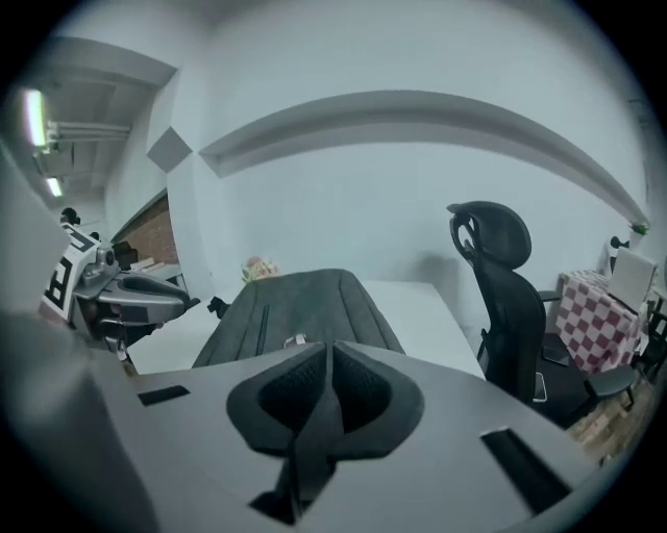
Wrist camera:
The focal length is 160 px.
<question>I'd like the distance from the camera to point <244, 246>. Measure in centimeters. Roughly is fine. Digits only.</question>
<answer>90</answer>
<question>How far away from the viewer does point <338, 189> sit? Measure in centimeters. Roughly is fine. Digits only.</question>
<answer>69</answer>
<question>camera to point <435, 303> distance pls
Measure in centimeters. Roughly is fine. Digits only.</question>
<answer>40</answer>
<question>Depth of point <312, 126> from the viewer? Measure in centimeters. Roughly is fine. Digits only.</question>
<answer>61</answer>
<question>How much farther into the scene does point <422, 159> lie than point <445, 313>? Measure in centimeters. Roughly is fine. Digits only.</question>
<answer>21</answer>
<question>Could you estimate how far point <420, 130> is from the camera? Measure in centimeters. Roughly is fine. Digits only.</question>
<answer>52</answer>
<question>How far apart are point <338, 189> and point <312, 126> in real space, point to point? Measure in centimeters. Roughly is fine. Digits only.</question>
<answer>35</answer>
